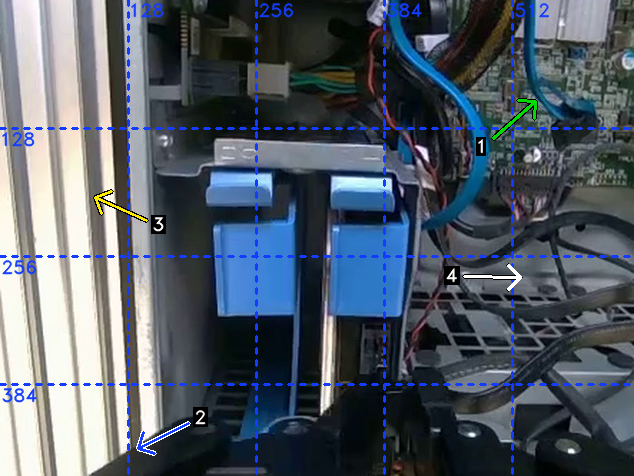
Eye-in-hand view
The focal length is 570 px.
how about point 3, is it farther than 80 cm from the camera no
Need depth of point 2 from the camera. Somewhere near 10.6 cm.
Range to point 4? Somewhere near 31.1 cm.
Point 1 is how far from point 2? Best guess: 24.3 cm.
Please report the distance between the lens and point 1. 27.3 cm from the camera.
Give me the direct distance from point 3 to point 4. roughly 23.8 cm
